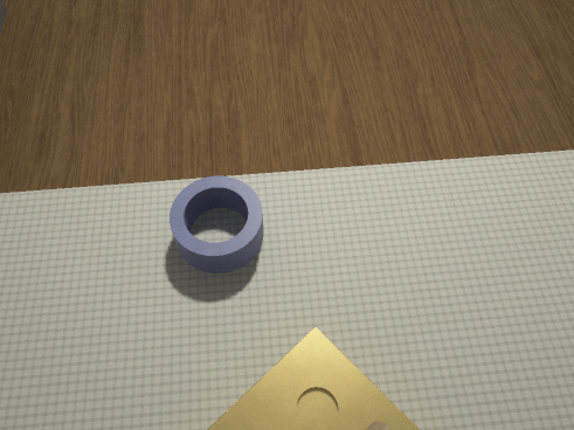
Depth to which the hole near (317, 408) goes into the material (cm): 0.4 centimetres
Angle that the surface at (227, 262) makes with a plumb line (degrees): 0°
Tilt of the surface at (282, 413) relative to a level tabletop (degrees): 0°
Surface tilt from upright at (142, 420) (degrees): 90°
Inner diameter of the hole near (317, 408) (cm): 4.2 centimetres
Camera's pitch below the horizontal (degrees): 59°
